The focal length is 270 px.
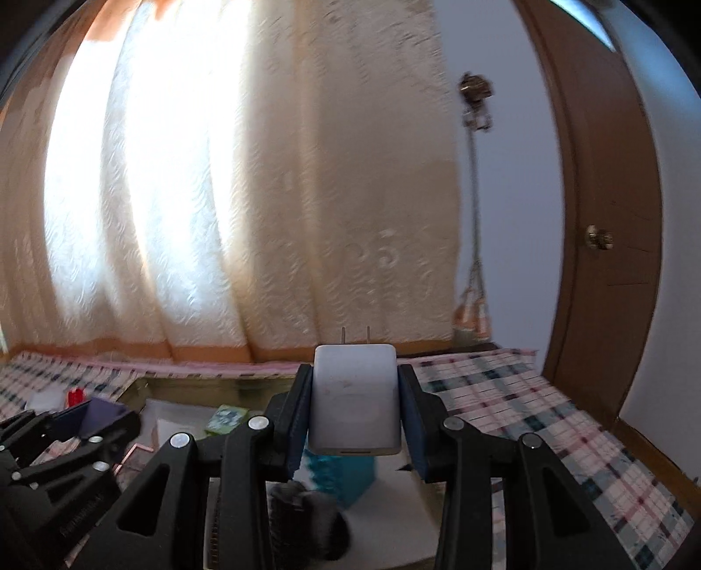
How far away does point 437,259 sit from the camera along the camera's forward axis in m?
0.356

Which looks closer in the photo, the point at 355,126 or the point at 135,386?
the point at 135,386

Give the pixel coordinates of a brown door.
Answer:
(613, 219)

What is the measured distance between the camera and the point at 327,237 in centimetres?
32.6

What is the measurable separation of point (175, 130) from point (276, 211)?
0.195 meters

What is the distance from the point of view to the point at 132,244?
28.9 cm

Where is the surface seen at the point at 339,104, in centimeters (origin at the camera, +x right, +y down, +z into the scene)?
(-1.8, -24.3, 26.5)

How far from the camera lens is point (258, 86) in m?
0.253

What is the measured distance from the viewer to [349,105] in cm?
26.6

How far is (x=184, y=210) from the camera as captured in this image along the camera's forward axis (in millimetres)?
282

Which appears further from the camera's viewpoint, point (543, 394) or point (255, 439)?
point (543, 394)

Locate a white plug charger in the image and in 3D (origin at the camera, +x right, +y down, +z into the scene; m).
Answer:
[355,394], at (0.001, 0.036, 0.101)

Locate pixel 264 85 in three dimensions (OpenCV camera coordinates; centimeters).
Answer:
(-11.6, -28.2, 25.1)

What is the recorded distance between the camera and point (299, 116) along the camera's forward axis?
0.269 meters

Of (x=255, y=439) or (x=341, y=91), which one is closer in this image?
(x=255, y=439)

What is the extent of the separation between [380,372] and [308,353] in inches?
11.26

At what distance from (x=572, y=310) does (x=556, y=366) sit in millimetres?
159

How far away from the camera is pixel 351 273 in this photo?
346 millimetres

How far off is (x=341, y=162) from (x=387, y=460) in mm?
319
